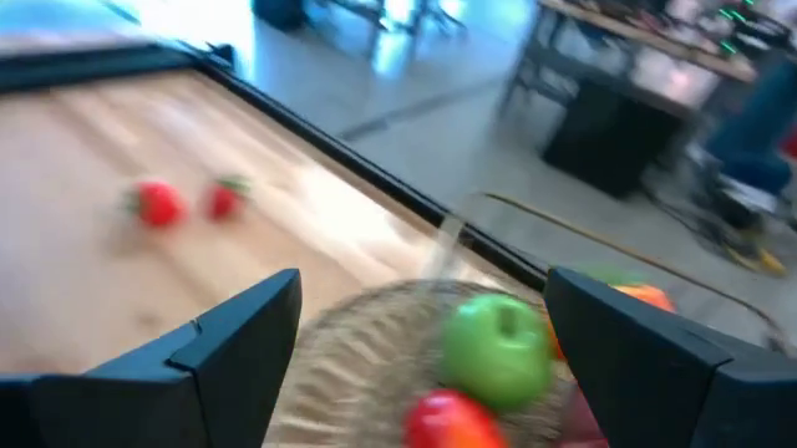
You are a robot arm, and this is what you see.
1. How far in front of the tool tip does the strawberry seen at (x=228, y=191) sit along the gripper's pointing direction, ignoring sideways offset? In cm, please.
Approximately 27.1 cm
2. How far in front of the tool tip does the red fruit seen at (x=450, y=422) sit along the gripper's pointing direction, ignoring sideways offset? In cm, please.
Approximately 8.3 cm
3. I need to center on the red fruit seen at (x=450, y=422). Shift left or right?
Right
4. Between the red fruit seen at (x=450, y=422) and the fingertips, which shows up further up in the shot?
The fingertips
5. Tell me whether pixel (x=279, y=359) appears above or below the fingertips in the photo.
Below
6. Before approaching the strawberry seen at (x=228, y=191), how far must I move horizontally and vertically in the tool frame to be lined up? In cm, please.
17.0 cm left; 5.0 cm down
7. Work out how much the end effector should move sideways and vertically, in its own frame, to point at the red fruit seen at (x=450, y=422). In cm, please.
2.0 cm right; 13.5 cm down
